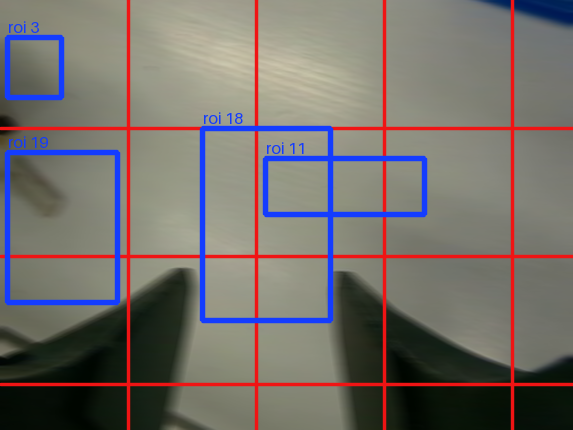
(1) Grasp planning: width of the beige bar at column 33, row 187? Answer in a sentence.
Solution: The beige bar at column 33, row 187 has a width of 2.5 cm.
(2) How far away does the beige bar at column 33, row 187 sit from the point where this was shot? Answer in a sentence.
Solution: The beige bar at column 33, row 187 sits 37.1 cm from the camera.
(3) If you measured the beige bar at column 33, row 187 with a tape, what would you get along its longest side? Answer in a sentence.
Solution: Measured along its longest side, the beige bar at column 33, row 187 is about 5.9 cm.
